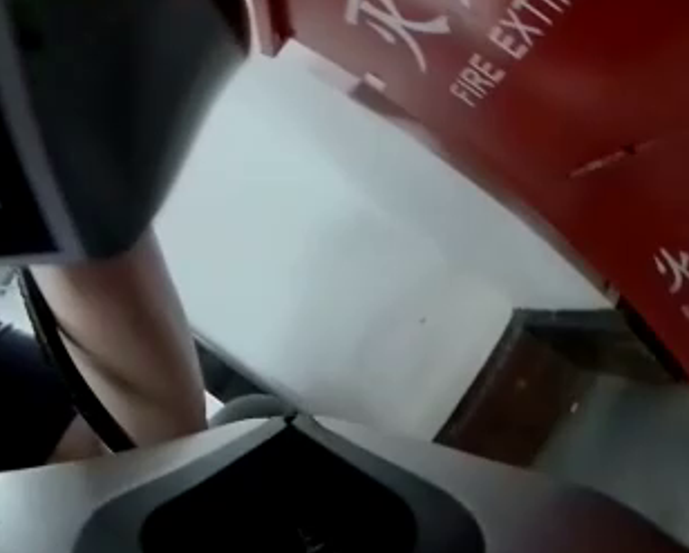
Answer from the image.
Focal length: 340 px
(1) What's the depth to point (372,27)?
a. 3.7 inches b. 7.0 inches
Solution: b
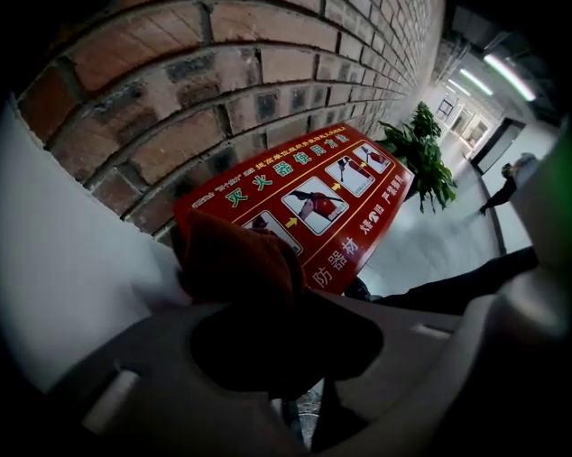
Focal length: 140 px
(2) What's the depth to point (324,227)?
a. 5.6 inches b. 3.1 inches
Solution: a
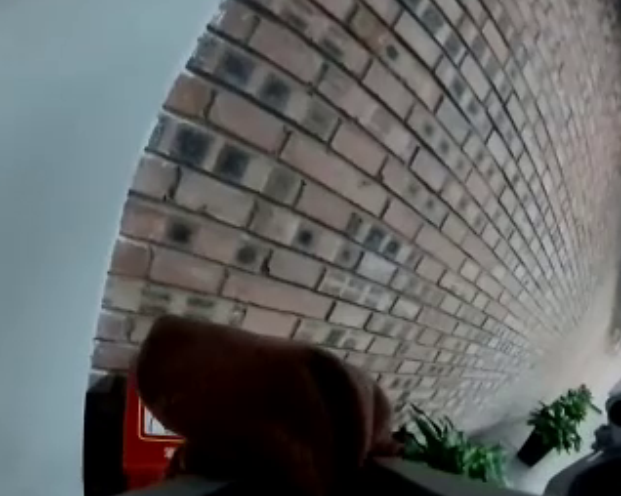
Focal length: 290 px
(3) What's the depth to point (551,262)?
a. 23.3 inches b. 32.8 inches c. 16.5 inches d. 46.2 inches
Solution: d
